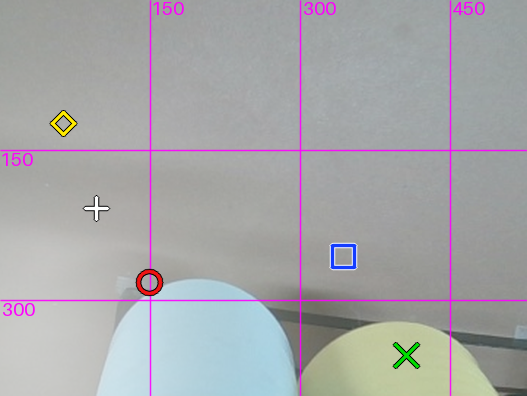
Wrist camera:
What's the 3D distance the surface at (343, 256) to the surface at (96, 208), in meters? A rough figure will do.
0.12
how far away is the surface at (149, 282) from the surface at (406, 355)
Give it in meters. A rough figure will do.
0.14
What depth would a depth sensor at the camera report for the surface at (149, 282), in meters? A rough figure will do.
0.28
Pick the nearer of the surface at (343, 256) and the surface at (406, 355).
surface at (406, 355)
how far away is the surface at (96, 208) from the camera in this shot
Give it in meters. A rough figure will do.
0.27
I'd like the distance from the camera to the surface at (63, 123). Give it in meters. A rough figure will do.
0.26
